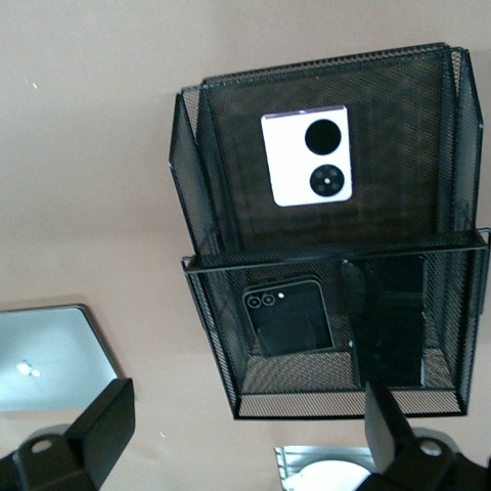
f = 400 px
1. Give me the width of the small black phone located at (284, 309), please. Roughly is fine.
3 inches.
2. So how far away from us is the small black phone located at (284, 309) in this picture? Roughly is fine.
15 inches.
